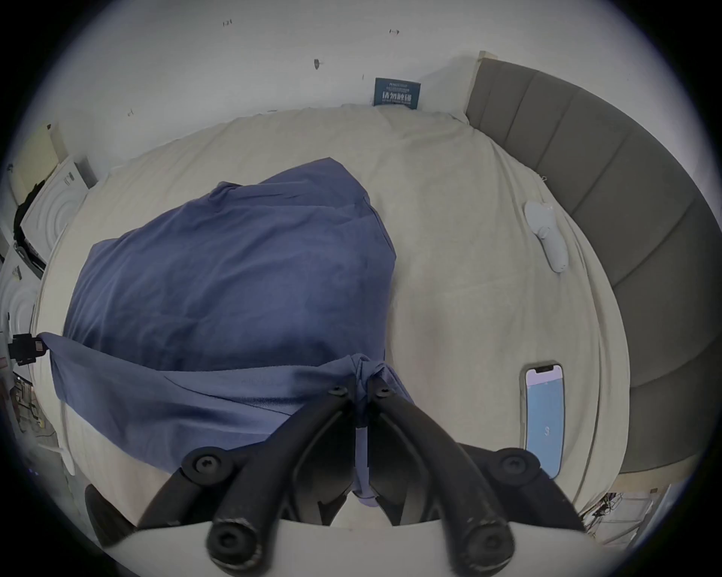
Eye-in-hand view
At what distance from the camera does pixel column 501, row 245 appear?
Options: 9.6 inches | 13.4 inches
-> 9.6 inches
How far does the camera sit from pixel column 445, row 139?
Options: 47.3 inches | 27.2 inches | 15.7 inches
-> 15.7 inches
Quick one: depth of pixel column 484, row 339?
Options: 12.2 inches | 20.0 inches | 4.5 inches | 7.4 inches
-> 7.4 inches
What depth would a depth sensor at the camera report for pixel column 425, row 154?
Options: 39.6 inches | 7.9 inches | 23.1 inches | 13.5 inches
-> 13.5 inches
is pixel column 360, row 179 behind pixel column 504, row 292 depth-wise
Options: No | Yes
-> Yes
Can you tell how far pixel column 288, row 194 is from the camera?
Options: 6.0 inches | 9.4 inches | 23.1 inches | 14.7 inches
-> 9.4 inches
Pixel column 288, row 194 is how far from pixel column 360, row 179?
Options: 4.4 inches | 8.6 inches | 2.2 inches
-> 4.4 inches
